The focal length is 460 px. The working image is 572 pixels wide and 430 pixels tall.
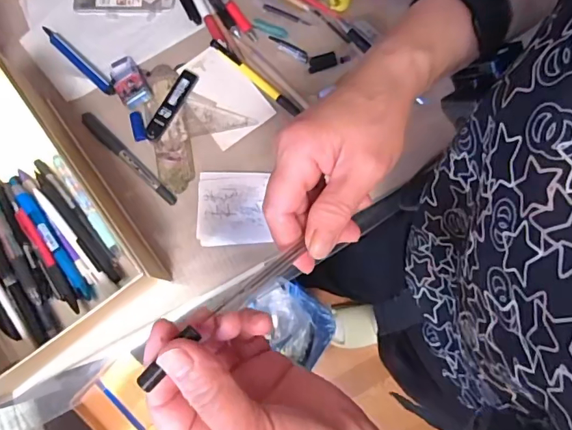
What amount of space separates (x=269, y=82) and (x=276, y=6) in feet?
0.34

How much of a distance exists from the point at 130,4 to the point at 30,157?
202 mm

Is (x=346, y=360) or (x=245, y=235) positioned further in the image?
(x=346, y=360)

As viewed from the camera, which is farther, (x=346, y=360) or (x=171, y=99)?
(x=346, y=360)

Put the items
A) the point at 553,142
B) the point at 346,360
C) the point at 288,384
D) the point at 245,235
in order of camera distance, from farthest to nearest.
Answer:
the point at 346,360 > the point at 245,235 > the point at 288,384 > the point at 553,142

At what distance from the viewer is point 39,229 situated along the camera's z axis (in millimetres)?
433

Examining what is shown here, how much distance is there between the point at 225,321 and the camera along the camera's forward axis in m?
0.24

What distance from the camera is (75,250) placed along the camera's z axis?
0.44m

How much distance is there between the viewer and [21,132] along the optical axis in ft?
1.51

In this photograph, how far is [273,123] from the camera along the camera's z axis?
0.48 metres

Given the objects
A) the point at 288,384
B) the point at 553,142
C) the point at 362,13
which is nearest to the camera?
the point at 553,142

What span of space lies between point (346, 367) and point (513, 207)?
1.02m

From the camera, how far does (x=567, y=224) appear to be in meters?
0.19

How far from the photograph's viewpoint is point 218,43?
0.49 metres

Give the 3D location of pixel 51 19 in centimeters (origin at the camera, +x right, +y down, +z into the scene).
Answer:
(-26.1, -21.8, 49.5)

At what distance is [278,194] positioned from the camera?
0.26 metres

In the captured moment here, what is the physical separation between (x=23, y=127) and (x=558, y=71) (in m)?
0.47

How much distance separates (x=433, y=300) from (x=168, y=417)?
0.21m

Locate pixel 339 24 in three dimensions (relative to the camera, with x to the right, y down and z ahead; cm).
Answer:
(6.0, -21.3, 51.5)

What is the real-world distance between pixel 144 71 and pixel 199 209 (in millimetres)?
172

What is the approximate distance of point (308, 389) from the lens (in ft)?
0.82

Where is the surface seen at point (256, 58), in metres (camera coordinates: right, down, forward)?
(-0.032, -0.170, 0.499)
